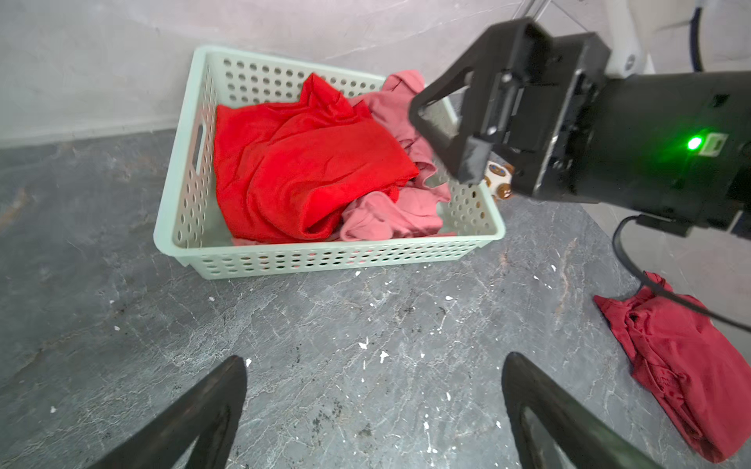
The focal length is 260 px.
Prompt: Can you tell me how I should move the hand, sideways, vertically and forward or back, to get to the basket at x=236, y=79 in centimetres? Format: JSON Use signs: + is right and down and forward.
Response: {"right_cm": -17.7, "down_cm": -9.2, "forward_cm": 32.5}

Prompt: Check the distance from my fingertips to the small brown-and-white plush toy. I need it in centimetres. Format: JSON
Response: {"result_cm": 41.5}

